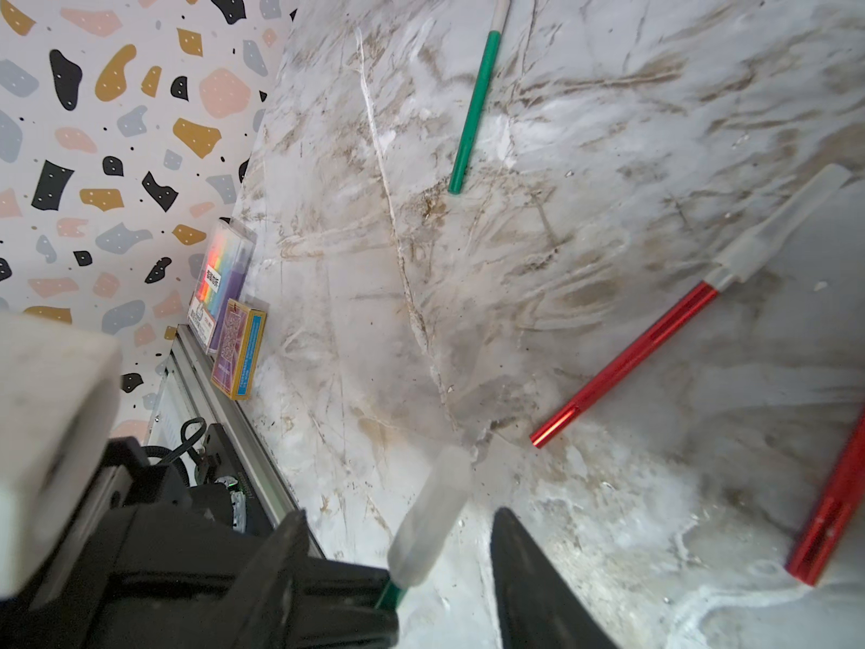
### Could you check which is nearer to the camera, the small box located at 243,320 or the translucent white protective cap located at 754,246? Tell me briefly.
Should be the translucent white protective cap.

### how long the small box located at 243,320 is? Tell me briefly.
Probably 8.9 cm.

